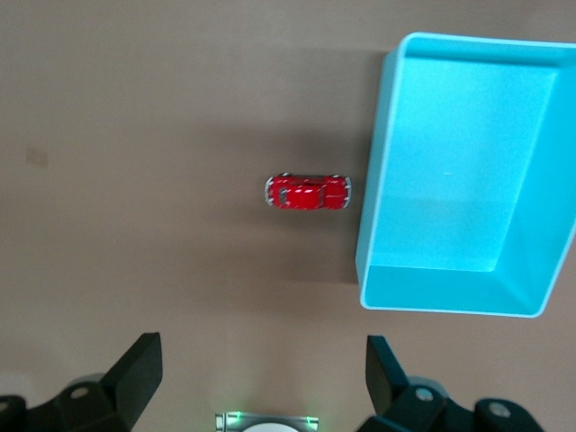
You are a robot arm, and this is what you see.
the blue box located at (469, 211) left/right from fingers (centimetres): right: 28
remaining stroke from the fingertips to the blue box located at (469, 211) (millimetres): 346
